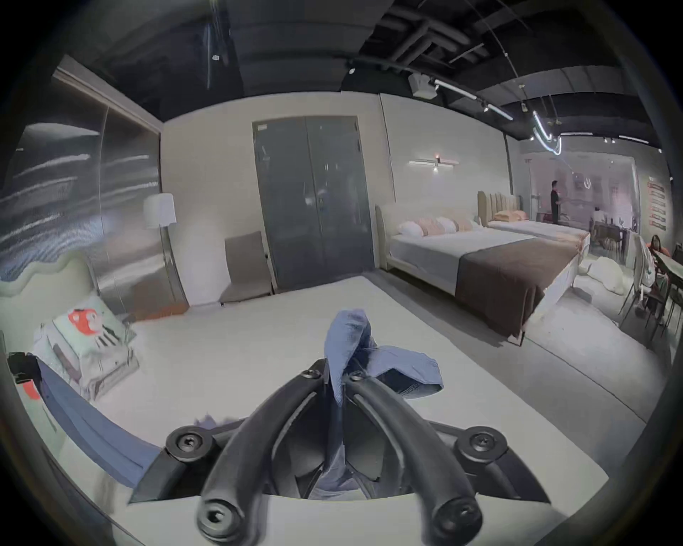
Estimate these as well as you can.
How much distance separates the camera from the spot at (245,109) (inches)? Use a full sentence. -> Relative to the camera, the spot at (245,109) sits at a depth of 74.3 inches.
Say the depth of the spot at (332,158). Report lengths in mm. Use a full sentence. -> From where the picture was taken, the spot at (332,158) is about 2415 millimetres away.
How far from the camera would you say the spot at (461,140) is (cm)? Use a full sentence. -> The camera is separated from the spot at (461,140) by 282.2 centimetres.
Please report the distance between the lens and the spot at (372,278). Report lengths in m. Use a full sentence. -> From the lens, the spot at (372,278) is about 2.671 metres away.
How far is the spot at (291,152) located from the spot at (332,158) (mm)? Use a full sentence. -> The estimated distance from the spot at (332,158) to the spot at (291,152) is 542 millimetres.
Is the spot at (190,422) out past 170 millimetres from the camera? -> Yep.
